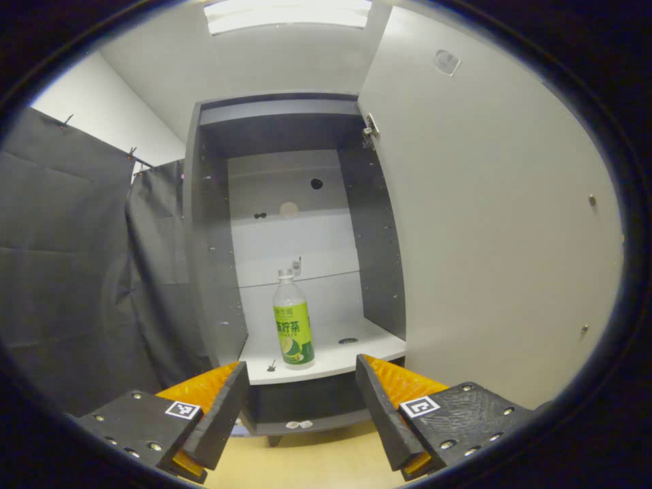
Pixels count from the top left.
Q: How much distance lies between pixel x=284, y=325 and pixel x=293, y=131, point to point, in centimetres? Roughly is fine. Digits only.
A: 52
Q: I want to know how far pixel x=293, y=131 is from the camera. In centimetres, please. Roughly is fine. Digits only.
A: 49
Q: What depth would a depth sensor at the camera report for pixel x=284, y=325, in centimetres? Roughly is fine. Digits only.
A: 36
Q: In this image, is pixel x=339, y=222 over 40 cm away from the camera? Return a boolean.
A: True
Q: What's the camera depth reading for pixel x=435, y=350, in centimetres? Roughly is fine. Digits only.
A: 31
Q: how far apart pixel x=444, y=199 and pixel x=401, y=155
In centimetres, please. Roughly is fine. Digits only.
A: 14
Q: Along the viewing direction, how far away is pixel x=444, y=199, in centimetres? Roughly is fine. Digits only.
A: 29
